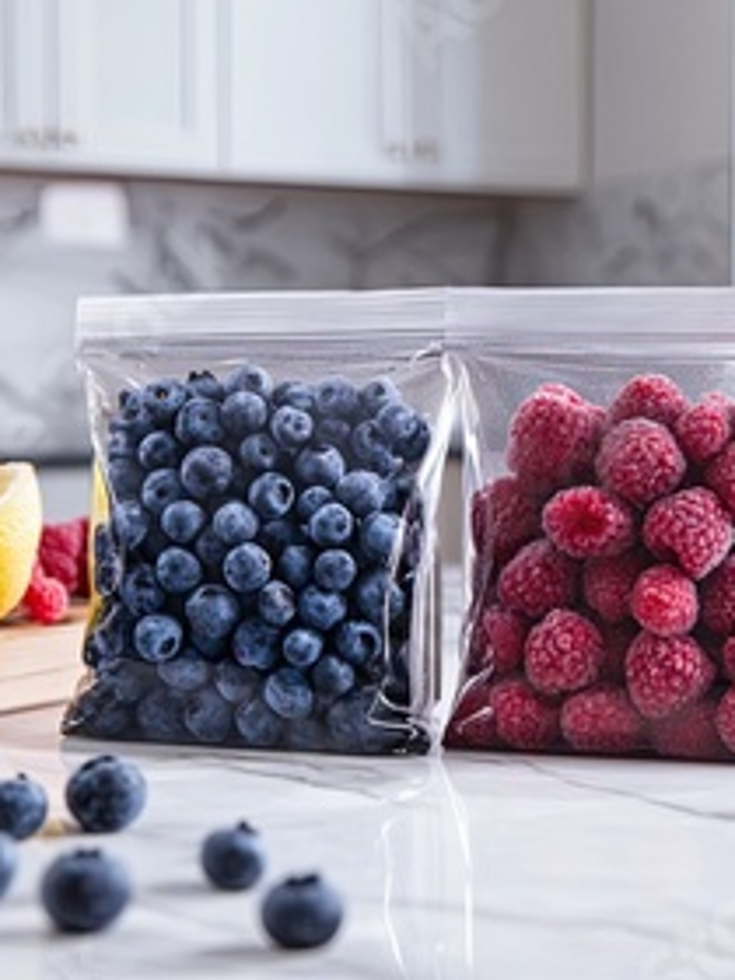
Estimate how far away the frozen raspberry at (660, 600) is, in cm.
99.7
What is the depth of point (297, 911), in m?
0.663
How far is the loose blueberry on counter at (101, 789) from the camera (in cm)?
84.0
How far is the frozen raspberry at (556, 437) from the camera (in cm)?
106.1
